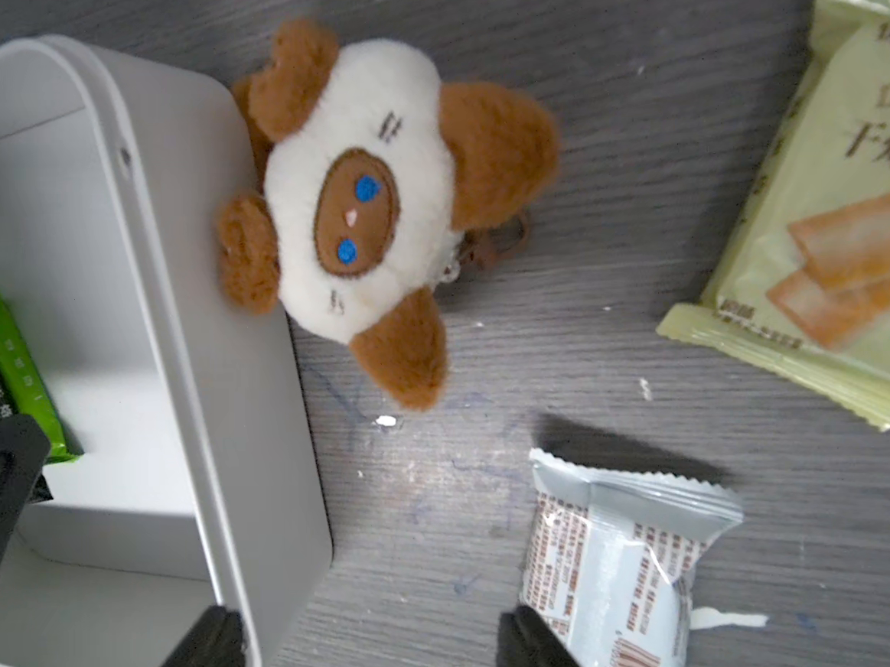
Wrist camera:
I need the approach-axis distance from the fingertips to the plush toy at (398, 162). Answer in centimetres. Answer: approximately 6.2 cm
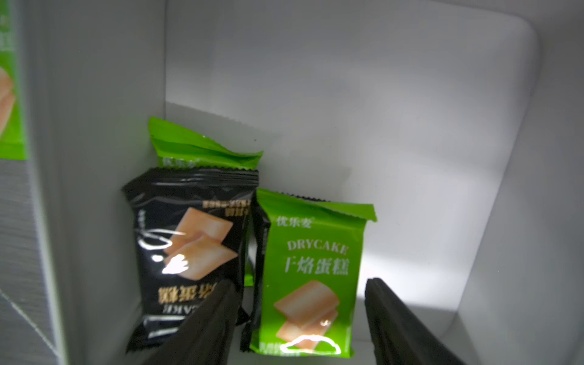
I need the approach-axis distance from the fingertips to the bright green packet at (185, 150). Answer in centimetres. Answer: approximately 2.8 cm
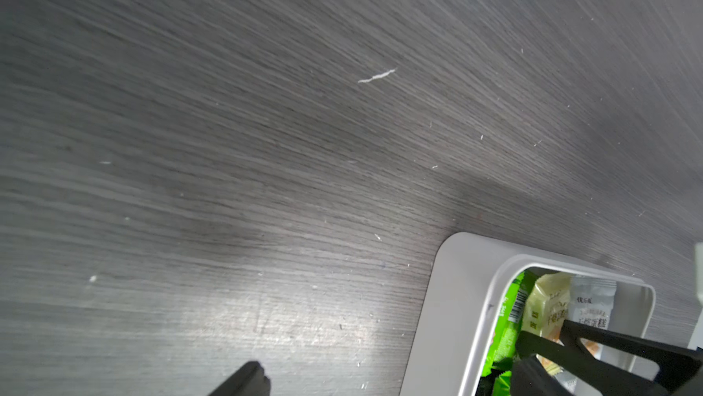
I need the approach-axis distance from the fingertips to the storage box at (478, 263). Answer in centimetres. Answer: approximately 6.9 cm
